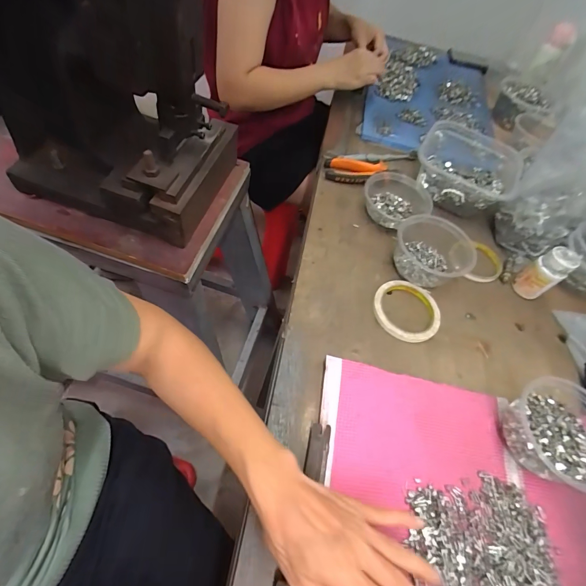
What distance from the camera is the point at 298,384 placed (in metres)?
0.42

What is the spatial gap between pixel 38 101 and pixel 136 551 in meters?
0.64

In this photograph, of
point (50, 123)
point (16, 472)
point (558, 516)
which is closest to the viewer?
point (16, 472)

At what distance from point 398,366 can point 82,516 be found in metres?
0.41

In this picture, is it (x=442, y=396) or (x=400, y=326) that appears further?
(x=400, y=326)

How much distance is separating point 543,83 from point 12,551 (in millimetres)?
1246

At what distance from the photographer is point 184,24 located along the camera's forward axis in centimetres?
39.1

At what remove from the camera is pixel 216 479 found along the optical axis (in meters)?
0.95

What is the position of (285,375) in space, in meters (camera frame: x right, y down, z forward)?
(-0.010, 0.103, 0.423)

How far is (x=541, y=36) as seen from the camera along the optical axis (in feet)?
3.66

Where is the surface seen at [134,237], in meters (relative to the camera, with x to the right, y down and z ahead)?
(-0.250, -0.086, 0.529)

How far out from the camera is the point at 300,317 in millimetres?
469

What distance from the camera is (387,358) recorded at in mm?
460

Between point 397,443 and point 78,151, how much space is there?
600mm

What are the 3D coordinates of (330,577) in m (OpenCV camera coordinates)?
(0.028, 0.217, 0.256)

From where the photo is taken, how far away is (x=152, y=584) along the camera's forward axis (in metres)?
0.44

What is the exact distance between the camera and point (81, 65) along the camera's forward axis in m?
0.40

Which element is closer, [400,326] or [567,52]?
[400,326]

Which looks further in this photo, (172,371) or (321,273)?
(321,273)

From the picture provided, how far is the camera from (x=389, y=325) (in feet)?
1.59

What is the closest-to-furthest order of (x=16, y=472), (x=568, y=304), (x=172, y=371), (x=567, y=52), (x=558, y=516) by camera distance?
(x=16, y=472), (x=172, y=371), (x=558, y=516), (x=568, y=304), (x=567, y=52)

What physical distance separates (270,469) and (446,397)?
0.25m

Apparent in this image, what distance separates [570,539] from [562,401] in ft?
0.47
